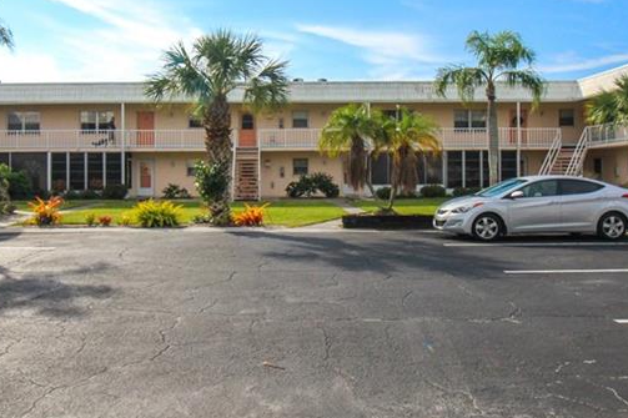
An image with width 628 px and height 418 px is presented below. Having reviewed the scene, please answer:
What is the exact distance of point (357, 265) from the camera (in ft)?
34.0

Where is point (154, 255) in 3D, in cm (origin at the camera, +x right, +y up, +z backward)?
(-304, -86, -1142)

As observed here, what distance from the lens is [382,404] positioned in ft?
14.8

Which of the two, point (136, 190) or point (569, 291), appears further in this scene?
point (136, 190)

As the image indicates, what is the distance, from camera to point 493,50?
23.3 meters

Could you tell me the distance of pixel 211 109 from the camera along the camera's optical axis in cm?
1801

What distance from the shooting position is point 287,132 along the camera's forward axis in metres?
32.1

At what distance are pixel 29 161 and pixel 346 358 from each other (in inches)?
1244

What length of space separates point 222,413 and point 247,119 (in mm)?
30208

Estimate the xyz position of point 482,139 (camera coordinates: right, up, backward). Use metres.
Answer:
(8.81, 3.76, -33.08)

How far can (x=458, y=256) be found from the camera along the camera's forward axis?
1149cm

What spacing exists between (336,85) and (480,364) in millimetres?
28670

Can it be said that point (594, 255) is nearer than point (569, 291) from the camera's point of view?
No

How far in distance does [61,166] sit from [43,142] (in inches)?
73.9

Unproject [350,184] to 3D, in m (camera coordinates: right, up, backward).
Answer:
(1.13, 0.85, -20.19)

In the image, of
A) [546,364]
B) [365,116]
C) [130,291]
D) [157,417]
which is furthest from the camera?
[365,116]

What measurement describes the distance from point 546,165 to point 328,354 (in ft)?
99.3

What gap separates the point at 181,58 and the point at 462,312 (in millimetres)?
12987

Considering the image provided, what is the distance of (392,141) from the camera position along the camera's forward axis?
1803cm

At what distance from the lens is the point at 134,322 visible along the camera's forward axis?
6.53 metres

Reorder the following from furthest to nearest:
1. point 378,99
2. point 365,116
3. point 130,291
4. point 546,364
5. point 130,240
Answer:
point 378,99
point 365,116
point 130,240
point 130,291
point 546,364

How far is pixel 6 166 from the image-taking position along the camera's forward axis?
27.3 m

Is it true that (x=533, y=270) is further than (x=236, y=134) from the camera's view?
No
